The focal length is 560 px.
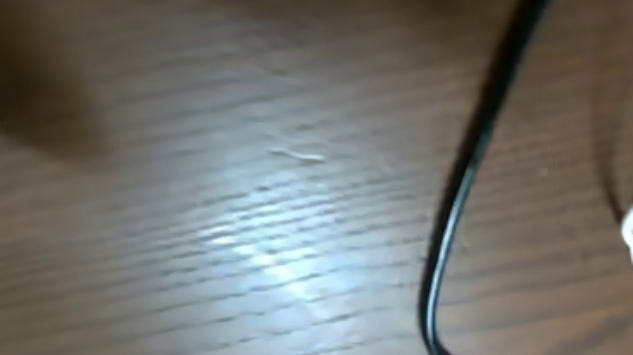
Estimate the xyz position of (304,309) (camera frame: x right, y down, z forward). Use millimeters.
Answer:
(-3, 36, 152)

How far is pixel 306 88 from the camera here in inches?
4.99

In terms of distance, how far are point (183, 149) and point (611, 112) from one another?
0.343 ft

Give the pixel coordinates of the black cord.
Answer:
(447, 250)

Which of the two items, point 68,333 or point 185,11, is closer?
point 185,11

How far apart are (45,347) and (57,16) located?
8.5 centimetres

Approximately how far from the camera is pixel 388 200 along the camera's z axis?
0.141m

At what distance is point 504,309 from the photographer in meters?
0.161

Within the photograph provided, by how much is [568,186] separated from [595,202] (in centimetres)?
1.1

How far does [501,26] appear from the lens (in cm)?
12.6

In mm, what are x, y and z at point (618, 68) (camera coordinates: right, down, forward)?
(73, -26, 133)

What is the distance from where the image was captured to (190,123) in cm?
12.7

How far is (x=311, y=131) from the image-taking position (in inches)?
5.16

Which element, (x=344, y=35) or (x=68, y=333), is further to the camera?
(x=68, y=333)

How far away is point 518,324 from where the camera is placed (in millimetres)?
164

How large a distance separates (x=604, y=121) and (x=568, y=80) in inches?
0.64

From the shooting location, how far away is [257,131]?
13.0 cm
